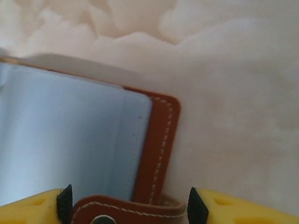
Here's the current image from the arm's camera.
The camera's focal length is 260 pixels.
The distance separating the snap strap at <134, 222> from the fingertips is 0.3 inches.
